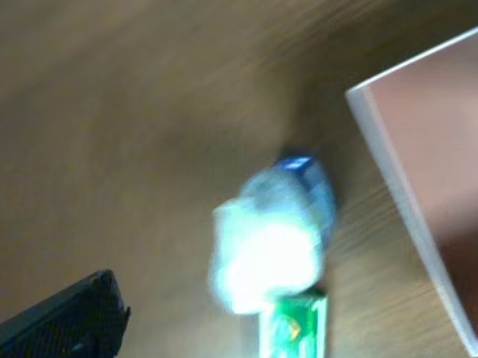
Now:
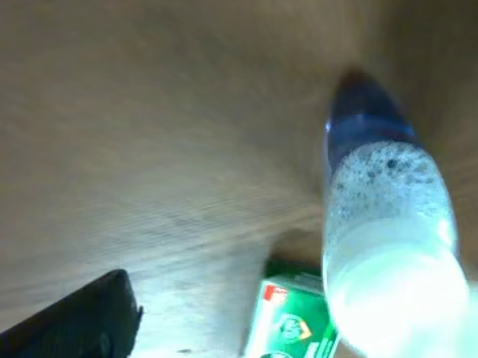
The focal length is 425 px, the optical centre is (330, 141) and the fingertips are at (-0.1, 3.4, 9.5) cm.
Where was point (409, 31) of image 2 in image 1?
[305, 117]
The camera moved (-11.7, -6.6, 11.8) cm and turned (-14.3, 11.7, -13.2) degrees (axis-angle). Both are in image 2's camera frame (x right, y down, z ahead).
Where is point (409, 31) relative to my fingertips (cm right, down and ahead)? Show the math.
In image 1: (305, 117)
Lens distortion: small
With the camera's turn undone = (305, 117) rotated by (14.3, -11.7, 13.2) degrees = (232, -12)
Shift in x = 232 - 409 = -177 px
Pixels from centre = 232 - 330 = -98 px
Depth = (focal length × move right - pixels from centre × move ahead) / shift = (425 × (-11.7) - (-98) × 11.8) / (-177) = (-4972.5 - (-1156.4)) / (-177) = -3816.1 / (-177) = 21.6 cm
Right of the camera = (x - centre x) × depth / focal length = (409 - 330) × 21.6 / 425 = 4.0 cm
Down from the camera = (y - centre y) × depth / focal length = (31 - 141) × 21.6 / 425 = -5.6 cm
Offset = (right, down, depth) - fingertips = (4.0, -5.6, 21.6) - (-0.1, 3.4, 9.5) = (4.1, -9.0, 12.1) cm
If I closed now, would that point be between the fingertips? no
